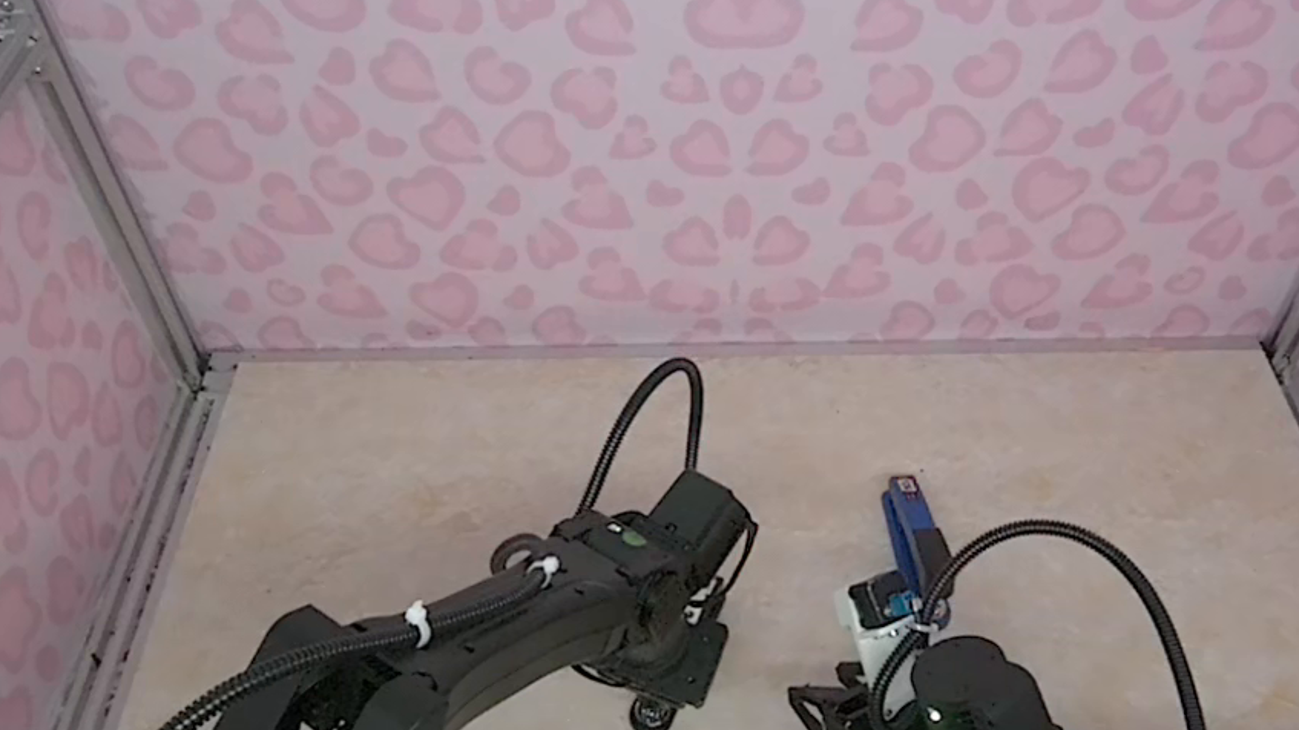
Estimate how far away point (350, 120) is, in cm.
104.7
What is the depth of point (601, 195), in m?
1.112
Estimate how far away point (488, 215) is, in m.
1.126
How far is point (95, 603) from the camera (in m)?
1.085
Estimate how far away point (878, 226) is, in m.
1.149
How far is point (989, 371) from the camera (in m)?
1.226
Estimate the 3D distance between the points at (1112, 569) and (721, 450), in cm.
49.9
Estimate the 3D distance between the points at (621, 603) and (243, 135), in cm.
66.0
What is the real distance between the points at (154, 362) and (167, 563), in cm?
25.3
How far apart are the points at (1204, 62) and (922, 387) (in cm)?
39.6
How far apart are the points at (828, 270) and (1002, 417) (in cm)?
23.4
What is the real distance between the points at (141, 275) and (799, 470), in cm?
68.4
